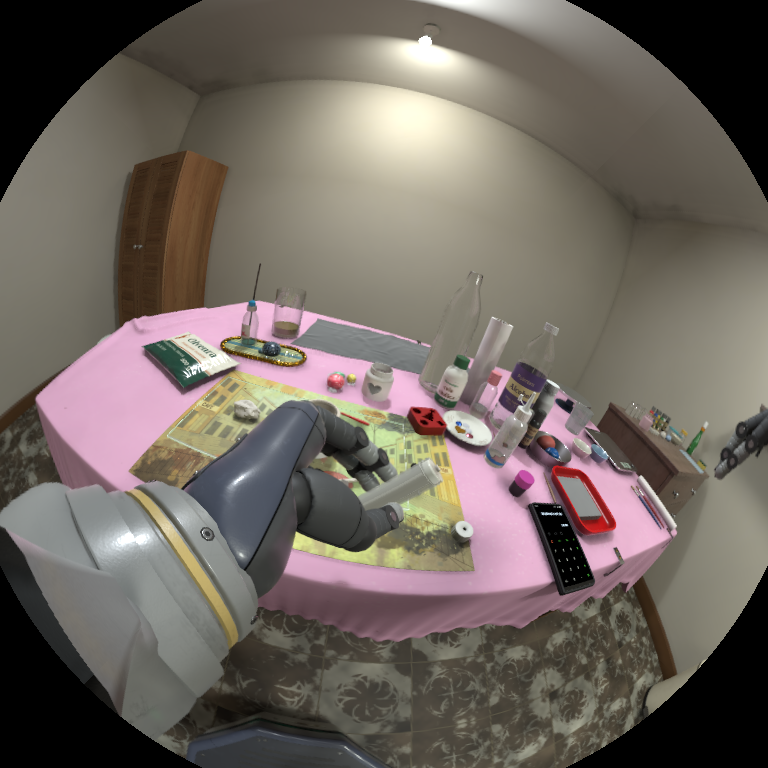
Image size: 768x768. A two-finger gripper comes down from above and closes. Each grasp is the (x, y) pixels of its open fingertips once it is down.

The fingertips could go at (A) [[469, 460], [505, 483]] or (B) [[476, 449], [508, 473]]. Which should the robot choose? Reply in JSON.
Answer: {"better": "B", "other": "misses"}

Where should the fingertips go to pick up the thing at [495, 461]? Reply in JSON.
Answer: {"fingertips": [[479, 453], [504, 471]]}

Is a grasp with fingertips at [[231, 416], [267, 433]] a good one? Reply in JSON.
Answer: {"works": false, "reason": "slips"}

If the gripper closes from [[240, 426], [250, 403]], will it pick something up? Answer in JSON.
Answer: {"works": true}

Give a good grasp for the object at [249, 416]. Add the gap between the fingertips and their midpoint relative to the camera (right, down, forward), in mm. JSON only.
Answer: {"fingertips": [[231, 405], [266, 419]], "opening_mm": 65, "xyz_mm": [-205, 43, 349]}

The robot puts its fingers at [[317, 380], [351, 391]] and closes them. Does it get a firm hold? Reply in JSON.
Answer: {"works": true}

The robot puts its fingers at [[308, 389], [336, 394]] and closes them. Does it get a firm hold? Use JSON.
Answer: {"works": false, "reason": "misses"}

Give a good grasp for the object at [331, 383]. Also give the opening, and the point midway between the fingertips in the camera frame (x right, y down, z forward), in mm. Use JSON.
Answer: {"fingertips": [[321, 382], [348, 388]], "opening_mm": 54, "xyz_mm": [-96, 2, 494]}

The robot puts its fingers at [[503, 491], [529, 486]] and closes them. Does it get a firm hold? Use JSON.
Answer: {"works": true}

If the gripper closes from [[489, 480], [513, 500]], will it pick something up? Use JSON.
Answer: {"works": false, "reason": "misses"}

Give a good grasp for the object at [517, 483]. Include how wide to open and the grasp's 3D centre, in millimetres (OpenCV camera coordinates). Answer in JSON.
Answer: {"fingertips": [[505, 479], [528, 498]], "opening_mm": 52, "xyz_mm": [218, 171, 356]}

